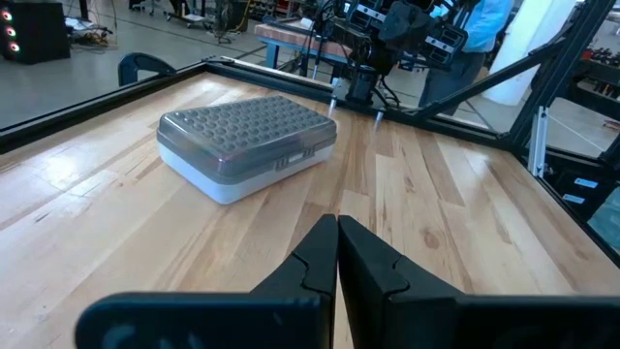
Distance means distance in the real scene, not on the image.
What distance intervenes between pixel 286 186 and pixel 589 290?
1.193 feet

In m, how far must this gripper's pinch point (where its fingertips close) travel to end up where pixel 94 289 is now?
0.22

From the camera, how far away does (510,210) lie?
0.48 metres

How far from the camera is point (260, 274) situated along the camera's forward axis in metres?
0.27

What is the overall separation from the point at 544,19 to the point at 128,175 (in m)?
4.64

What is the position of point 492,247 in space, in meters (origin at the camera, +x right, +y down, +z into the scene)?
(0.220, 0.086, 0.380)

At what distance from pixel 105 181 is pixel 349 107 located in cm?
53.0

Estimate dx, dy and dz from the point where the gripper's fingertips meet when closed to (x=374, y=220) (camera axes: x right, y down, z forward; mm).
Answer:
(65, 33, 269)

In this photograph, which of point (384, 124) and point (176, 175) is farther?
point (384, 124)

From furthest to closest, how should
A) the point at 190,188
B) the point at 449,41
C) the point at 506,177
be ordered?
the point at 506,177 → the point at 449,41 → the point at 190,188

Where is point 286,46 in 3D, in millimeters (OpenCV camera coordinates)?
(-140, -718, 1713)

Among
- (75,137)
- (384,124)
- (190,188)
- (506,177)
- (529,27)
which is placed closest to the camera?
(190,188)

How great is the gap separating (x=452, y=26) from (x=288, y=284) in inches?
22.12

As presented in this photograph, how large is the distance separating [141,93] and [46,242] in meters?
0.37

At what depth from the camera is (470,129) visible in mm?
762

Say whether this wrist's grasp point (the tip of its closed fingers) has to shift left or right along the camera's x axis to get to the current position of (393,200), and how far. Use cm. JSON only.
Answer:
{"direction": "right", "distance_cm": 10.2}

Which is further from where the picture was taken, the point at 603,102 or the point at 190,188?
the point at 603,102

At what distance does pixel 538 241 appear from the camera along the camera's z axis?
41.2 centimetres

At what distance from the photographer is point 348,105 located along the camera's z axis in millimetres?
729

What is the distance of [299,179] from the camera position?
0.42 m

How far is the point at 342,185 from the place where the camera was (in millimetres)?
433

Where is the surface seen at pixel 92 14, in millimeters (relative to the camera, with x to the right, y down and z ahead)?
(-2912, -2167, 4123)

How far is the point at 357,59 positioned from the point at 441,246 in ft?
1.48

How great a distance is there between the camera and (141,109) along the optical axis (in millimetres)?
506

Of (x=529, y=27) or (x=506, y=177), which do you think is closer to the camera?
(x=506, y=177)

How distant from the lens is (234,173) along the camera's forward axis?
1.070ft

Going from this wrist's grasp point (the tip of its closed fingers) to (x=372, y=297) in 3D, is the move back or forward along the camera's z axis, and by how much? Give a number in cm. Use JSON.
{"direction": "back", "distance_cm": 4.4}
